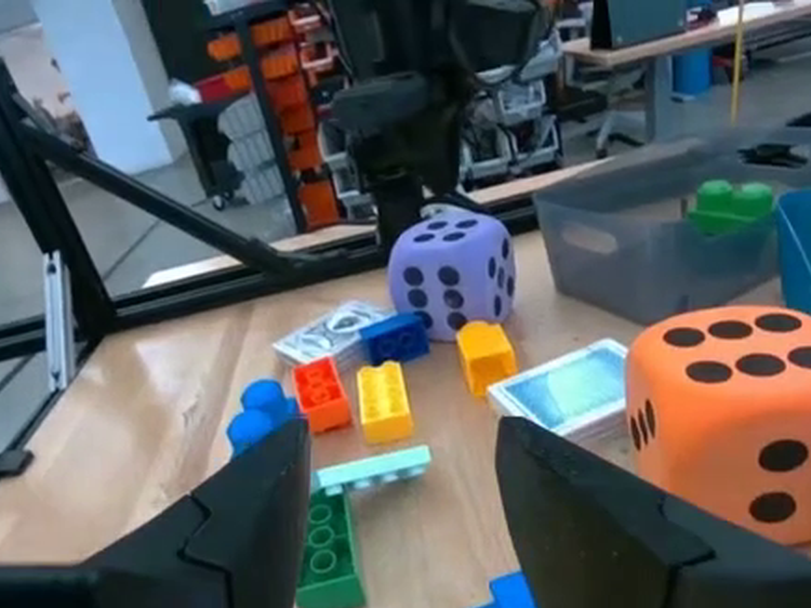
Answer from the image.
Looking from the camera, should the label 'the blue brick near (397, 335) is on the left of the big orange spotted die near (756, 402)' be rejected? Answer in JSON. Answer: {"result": "no"}
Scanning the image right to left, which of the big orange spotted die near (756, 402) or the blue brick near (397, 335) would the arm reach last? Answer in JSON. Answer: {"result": "the blue brick"}
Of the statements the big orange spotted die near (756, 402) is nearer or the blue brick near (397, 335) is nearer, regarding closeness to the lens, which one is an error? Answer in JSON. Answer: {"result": "the blue brick is nearer"}
